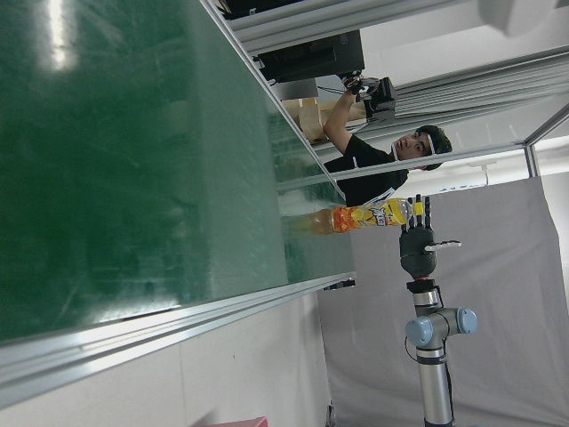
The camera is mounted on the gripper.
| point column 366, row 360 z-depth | 5.4 feet |
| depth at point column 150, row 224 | 0.7 feet |
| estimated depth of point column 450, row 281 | 5.3 feet |
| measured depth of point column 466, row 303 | 5.2 feet |
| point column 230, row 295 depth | 1.0 feet |
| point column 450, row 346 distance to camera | 5.2 feet |
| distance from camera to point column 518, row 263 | 5.1 feet |
